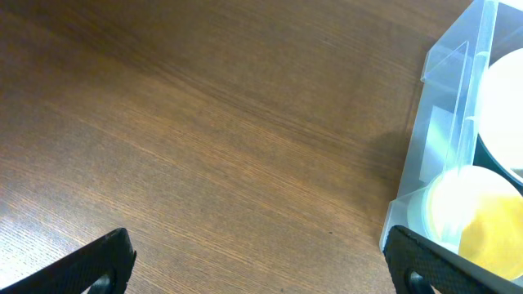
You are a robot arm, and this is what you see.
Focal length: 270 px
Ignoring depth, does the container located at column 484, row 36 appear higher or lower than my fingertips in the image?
higher
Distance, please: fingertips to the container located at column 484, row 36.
33.9 cm
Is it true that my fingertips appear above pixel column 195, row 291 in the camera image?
yes
